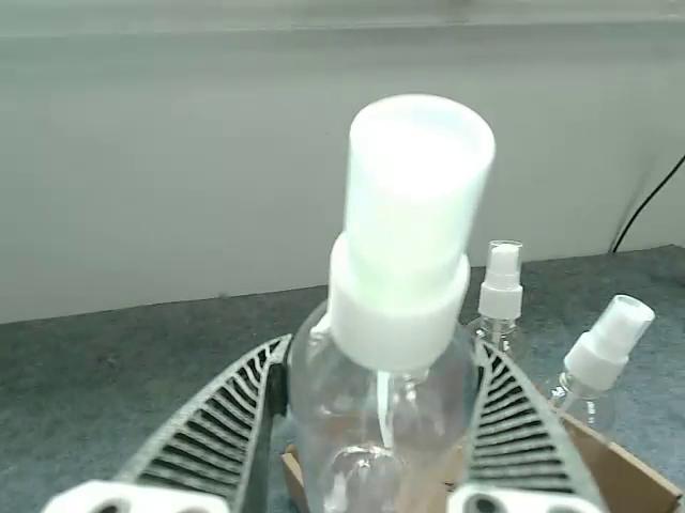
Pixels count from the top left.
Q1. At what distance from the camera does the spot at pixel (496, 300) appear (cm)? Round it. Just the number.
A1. 26

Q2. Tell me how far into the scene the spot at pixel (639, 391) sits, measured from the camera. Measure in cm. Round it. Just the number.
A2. 36

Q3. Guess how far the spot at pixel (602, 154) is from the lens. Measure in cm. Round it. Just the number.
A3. 47

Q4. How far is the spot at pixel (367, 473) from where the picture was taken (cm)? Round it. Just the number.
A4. 11

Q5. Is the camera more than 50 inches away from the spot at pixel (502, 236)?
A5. Nope

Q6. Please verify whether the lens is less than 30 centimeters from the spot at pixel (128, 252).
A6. Nope

